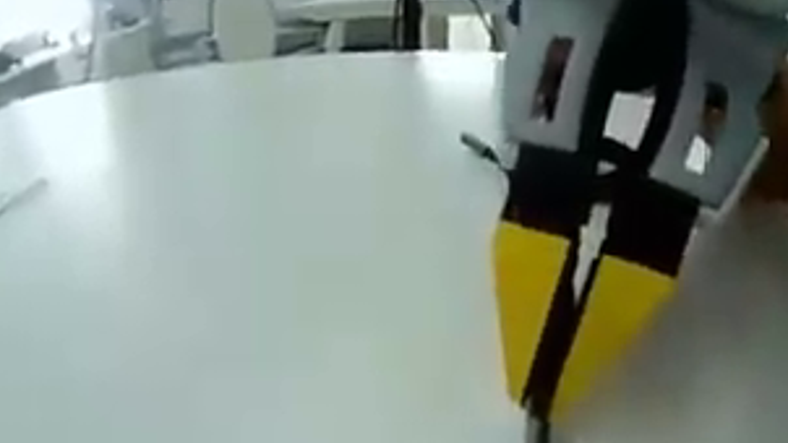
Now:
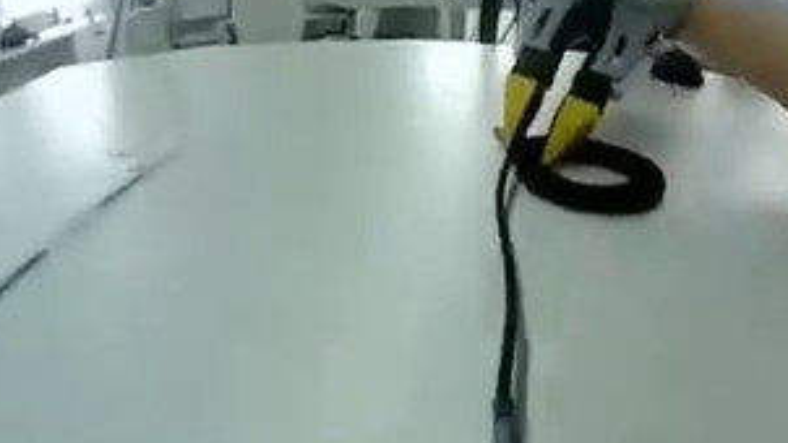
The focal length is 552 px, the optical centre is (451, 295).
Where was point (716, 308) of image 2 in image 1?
[372, 344]
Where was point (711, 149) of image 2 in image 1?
hidden
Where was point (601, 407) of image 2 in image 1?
out of view
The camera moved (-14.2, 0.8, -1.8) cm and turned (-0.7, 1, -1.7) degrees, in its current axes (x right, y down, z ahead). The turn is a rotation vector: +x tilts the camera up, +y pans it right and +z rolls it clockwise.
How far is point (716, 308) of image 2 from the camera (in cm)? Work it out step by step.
Same point in image 1: (372, 344)
Lens distortion: too large to triangulate
Estimated depth ~ 21.1 cm
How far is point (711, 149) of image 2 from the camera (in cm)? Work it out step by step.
Same point in image 1: hidden, so can't triangulate
Estimated depth ~ 38.2 cm
